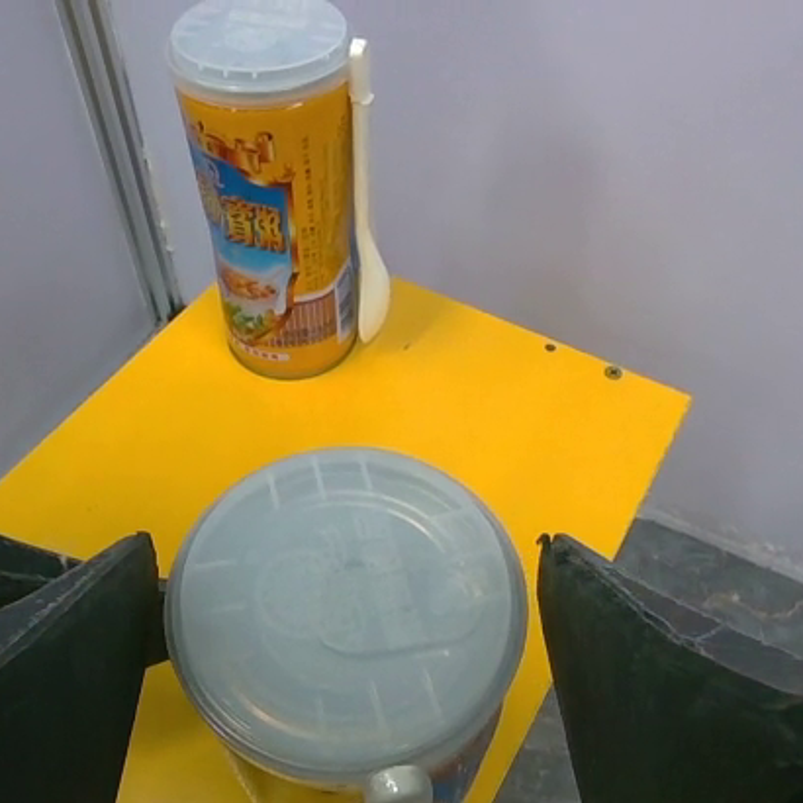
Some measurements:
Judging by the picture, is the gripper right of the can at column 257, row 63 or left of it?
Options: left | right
right
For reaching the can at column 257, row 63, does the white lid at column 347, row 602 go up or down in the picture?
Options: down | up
up
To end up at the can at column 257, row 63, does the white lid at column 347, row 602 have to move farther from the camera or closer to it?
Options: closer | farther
farther
